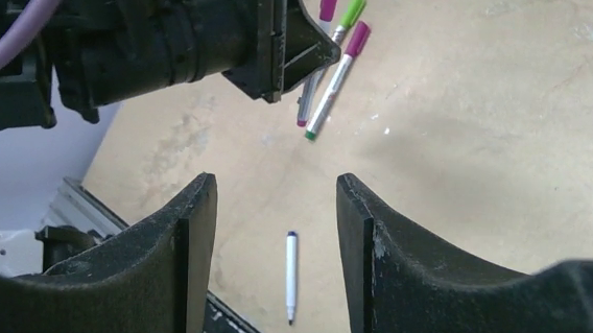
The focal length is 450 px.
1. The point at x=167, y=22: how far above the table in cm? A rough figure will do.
25 centimetres
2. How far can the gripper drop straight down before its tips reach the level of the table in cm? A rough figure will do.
27 centimetres
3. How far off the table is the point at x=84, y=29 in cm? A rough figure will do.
29 centimetres
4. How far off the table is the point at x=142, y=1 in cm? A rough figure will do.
28 centimetres
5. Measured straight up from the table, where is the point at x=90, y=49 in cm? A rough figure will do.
28 centimetres
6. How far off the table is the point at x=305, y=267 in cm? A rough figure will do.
0 centimetres
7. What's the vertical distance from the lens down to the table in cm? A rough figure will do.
38 centimetres
